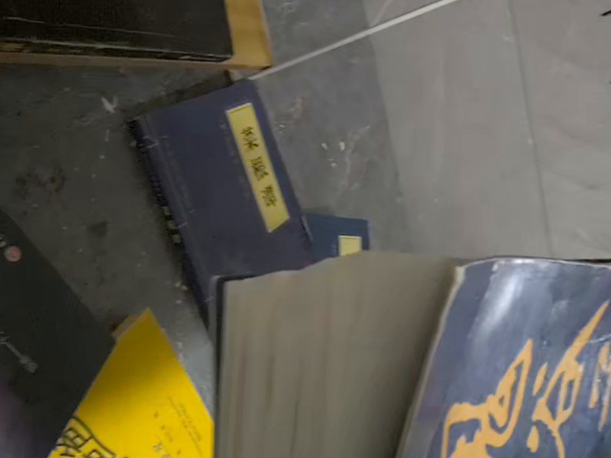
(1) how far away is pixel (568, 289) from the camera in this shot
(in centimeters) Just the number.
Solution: 12.6
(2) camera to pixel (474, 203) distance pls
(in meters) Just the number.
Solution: 0.789
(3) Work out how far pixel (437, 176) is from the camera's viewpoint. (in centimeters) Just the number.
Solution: 80.5
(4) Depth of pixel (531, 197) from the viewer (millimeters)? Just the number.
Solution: 752
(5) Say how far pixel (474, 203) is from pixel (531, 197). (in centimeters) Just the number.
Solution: 7.9
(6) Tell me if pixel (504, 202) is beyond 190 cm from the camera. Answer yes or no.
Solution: No
